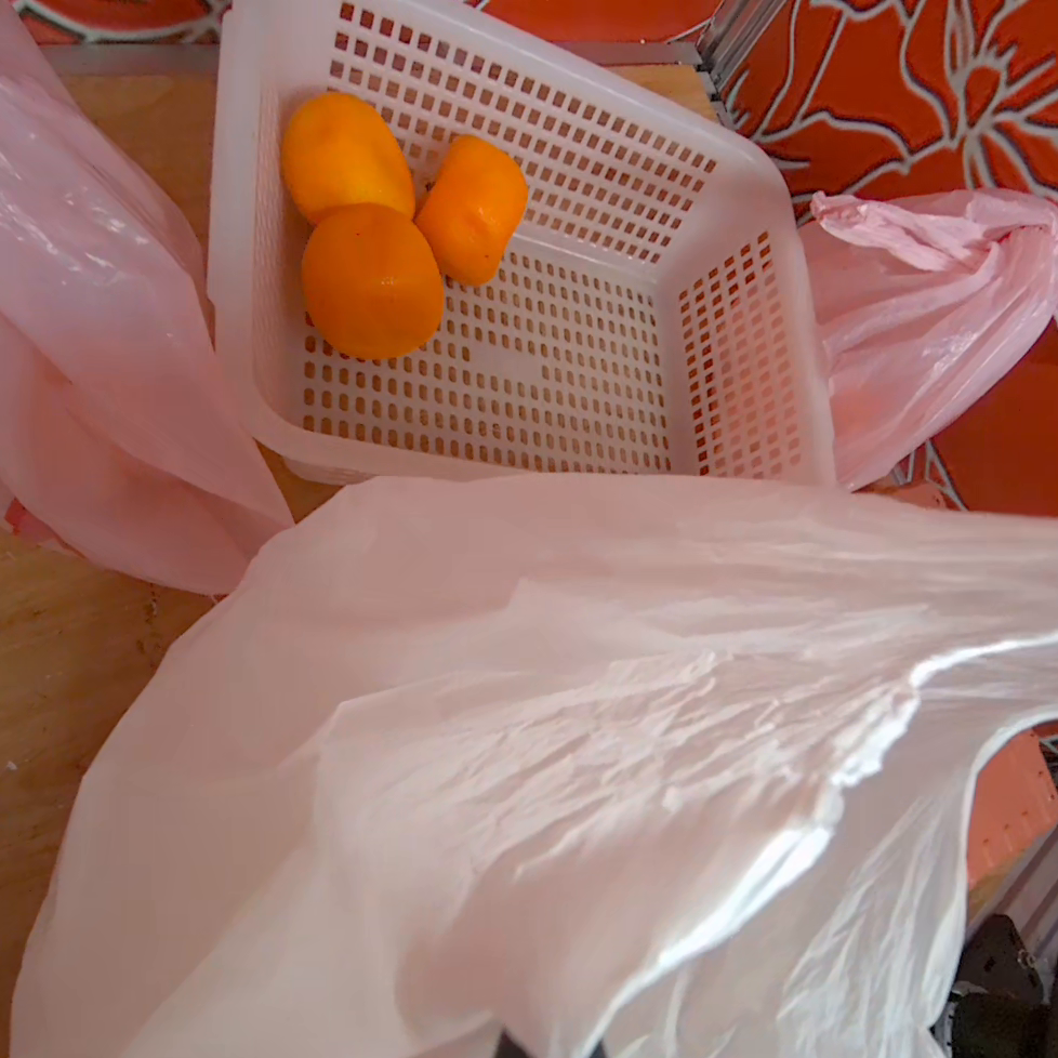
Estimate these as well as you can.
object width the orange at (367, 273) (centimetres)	7.1
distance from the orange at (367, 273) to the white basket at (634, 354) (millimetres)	224
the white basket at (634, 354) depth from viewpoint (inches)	21.0
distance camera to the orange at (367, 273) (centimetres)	37.4
